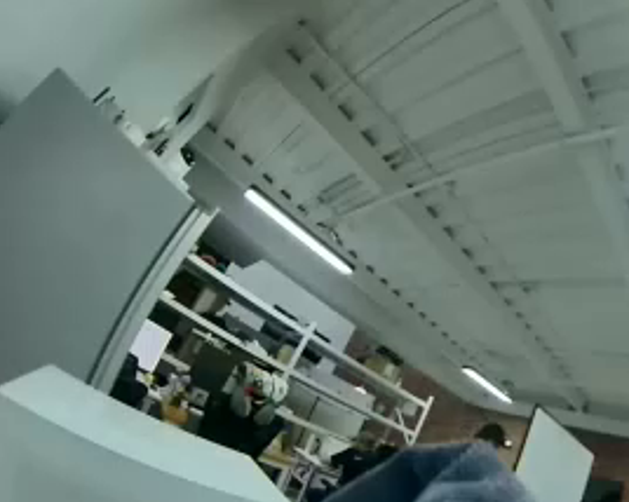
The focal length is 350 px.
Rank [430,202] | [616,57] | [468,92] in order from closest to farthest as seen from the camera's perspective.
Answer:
[616,57]
[468,92]
[430,202]

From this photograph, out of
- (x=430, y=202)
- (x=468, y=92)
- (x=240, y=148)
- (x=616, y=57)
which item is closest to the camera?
(x=616, y=57)

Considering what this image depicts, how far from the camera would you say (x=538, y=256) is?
2270 mm

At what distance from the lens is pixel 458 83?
1767 millimetres

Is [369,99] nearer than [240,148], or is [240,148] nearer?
[369,99]

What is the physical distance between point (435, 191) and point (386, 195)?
1.137ft

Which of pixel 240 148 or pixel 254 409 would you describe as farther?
pixel 240 148

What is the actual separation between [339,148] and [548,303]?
2109mm

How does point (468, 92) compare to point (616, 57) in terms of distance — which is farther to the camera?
point (468, 92)

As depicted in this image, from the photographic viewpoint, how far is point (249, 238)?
4.04 metres

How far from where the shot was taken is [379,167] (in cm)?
257.5

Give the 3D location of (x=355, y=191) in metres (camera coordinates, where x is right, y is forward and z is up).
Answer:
(0.319, 3.099, 0.495)

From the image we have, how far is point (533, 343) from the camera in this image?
311.8 cm

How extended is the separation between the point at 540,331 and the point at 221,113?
360.4 cm

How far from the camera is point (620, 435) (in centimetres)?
277.3

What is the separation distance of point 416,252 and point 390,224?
1.218ft

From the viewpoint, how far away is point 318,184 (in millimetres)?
3369

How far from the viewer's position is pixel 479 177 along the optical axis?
2133 millimetres

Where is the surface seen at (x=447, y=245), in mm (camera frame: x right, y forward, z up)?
(1018, 2759, 81)

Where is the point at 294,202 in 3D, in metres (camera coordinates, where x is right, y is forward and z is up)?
(-0.204, 3.925, 0.480)

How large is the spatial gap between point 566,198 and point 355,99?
1.43 metres

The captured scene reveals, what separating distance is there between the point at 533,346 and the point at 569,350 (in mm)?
408

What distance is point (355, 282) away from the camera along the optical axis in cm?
422.8
